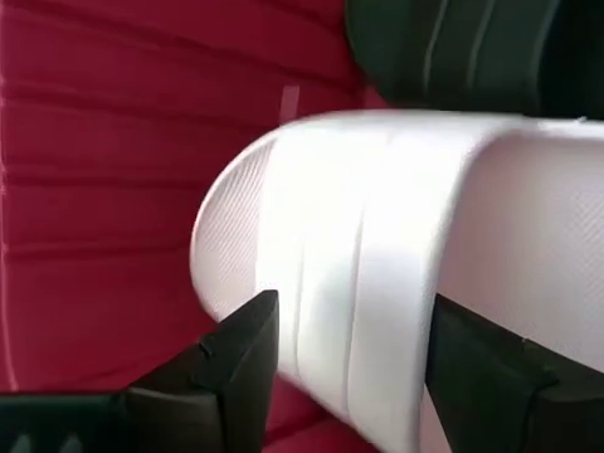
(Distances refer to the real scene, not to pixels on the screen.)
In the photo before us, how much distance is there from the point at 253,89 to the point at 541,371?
0.186 meters

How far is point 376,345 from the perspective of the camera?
0.352 feet

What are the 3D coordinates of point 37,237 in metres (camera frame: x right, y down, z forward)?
(-0.102, 0.004, 0.156)

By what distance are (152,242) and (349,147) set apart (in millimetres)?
108

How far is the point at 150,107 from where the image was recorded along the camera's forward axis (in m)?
0.180

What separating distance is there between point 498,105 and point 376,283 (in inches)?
3.79

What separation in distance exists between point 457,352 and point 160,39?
0.171 m

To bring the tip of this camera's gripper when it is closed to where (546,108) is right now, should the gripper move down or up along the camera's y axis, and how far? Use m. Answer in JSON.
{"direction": "up", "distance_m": 0.063}

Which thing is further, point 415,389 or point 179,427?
point 415,389

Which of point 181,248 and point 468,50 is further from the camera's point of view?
point 181,248

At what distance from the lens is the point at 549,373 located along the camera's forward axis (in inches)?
2.40

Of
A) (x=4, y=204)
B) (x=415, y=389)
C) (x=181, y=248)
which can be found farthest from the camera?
(x=181, y=248)

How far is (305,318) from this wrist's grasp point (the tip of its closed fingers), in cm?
2.3

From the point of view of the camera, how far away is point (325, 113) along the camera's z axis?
9.73 inches

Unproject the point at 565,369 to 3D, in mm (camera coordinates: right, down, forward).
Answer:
(41, 22, 62)

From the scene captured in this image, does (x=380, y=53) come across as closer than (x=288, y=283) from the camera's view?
No

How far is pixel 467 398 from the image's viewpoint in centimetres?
7.5

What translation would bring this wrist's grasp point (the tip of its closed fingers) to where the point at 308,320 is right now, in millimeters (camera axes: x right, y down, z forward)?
(-8, 9, 18)

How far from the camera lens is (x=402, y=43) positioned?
20.0 cm

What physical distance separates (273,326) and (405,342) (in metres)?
0.033

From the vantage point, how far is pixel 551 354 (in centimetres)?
6.7

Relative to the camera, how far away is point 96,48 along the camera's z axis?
16.2 cm

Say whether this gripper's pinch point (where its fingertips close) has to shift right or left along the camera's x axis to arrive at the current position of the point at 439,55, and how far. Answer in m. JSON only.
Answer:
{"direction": "right", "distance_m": 0.048}

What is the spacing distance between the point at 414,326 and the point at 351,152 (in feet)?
0.181

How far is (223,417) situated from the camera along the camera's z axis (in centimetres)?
6.0

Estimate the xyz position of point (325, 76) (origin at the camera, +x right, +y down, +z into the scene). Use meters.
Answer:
(0.014, -0.088, 0.238)

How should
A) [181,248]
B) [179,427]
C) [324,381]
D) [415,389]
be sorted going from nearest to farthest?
[179,427] → [415,389] → [324,381] → [181,248]
